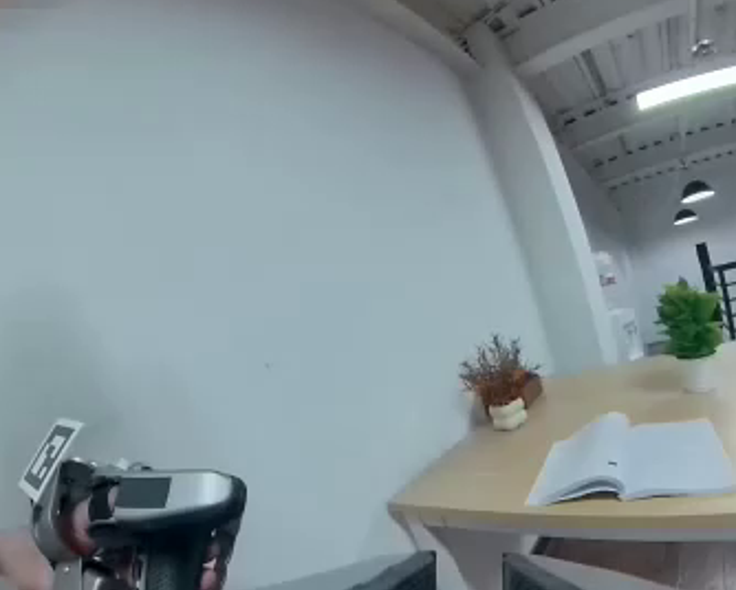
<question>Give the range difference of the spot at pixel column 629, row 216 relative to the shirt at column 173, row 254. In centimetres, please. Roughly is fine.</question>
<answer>shirt not visible</answer>
